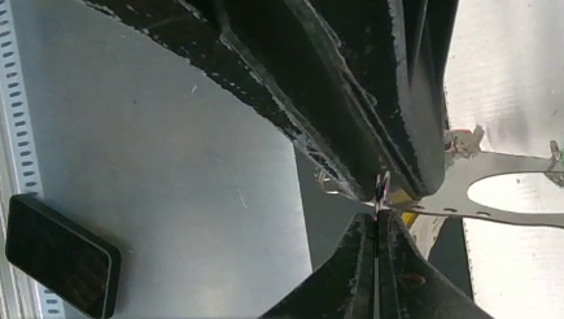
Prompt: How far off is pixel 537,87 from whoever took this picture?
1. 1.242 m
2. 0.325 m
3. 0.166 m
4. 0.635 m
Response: 2

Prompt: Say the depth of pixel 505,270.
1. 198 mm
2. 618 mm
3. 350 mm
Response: 3

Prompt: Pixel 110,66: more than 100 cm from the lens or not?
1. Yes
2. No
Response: 2

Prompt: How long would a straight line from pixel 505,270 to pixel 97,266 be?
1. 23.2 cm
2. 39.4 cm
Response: 2

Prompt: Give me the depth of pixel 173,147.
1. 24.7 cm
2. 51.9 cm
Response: 2

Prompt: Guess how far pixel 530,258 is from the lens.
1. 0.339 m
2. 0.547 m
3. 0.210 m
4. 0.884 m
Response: 1

